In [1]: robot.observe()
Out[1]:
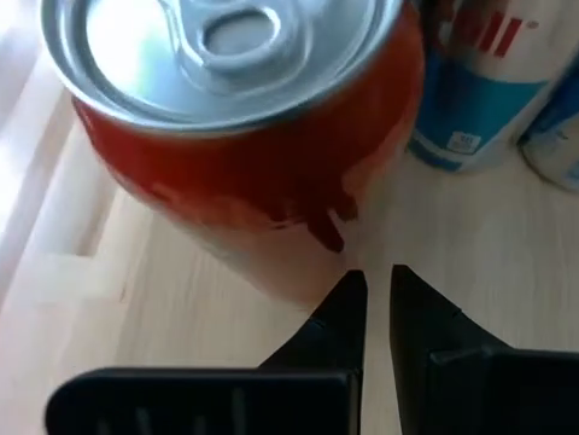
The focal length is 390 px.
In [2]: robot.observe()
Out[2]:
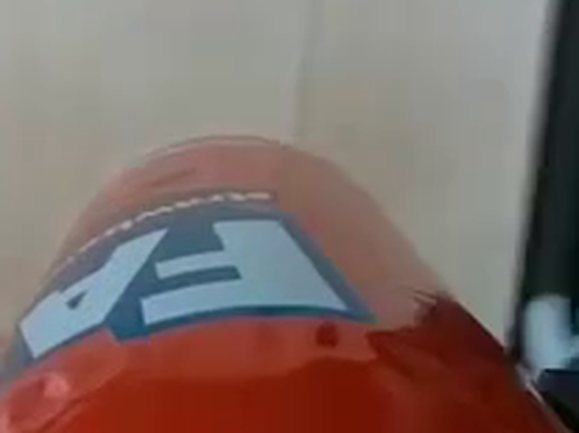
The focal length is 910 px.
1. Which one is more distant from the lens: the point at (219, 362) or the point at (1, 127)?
point at (1, 127)
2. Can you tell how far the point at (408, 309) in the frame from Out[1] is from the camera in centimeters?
7.6
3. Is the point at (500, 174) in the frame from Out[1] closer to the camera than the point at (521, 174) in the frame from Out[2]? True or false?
True
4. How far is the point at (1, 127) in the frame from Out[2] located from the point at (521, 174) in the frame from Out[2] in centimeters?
11.6
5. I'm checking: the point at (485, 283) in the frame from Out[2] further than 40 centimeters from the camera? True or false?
False
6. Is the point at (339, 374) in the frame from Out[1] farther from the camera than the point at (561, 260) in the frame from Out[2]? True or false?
False
